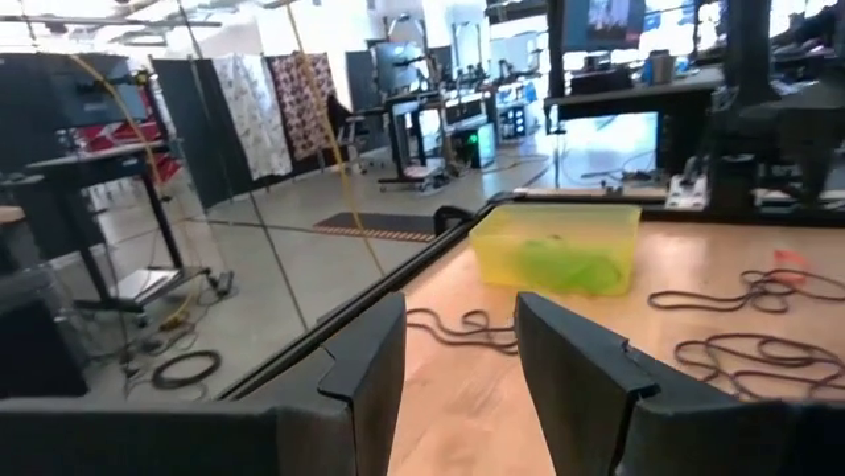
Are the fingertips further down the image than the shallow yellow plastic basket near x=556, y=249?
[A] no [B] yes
[B]
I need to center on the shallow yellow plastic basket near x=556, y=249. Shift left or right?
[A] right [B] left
[A]
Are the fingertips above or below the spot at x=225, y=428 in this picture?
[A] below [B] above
[B]
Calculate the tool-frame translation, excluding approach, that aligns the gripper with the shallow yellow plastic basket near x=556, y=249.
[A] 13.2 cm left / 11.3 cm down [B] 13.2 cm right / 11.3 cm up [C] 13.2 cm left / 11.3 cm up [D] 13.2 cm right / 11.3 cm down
[D]
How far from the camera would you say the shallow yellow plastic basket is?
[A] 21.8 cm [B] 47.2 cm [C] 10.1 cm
[B]
